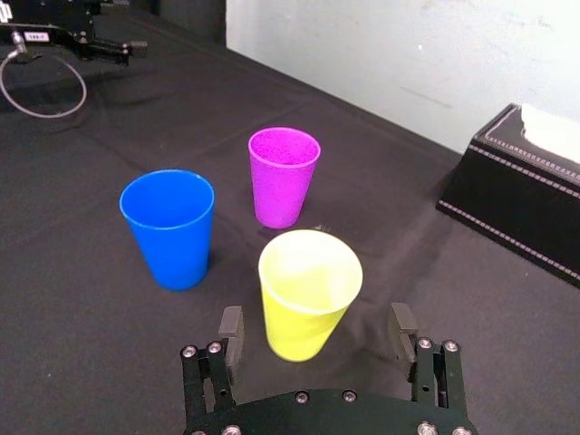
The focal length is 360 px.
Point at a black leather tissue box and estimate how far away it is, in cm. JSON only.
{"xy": [512, 189], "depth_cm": 34.2}
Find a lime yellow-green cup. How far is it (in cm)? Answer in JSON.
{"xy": [311, 272], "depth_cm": 25.5}
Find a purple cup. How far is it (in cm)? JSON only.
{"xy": [285, 153], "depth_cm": 35.4}
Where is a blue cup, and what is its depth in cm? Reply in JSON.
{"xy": [166, 206], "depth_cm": 28.8}
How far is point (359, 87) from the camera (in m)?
0.85
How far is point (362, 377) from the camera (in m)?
0.26
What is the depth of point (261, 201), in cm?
33.2
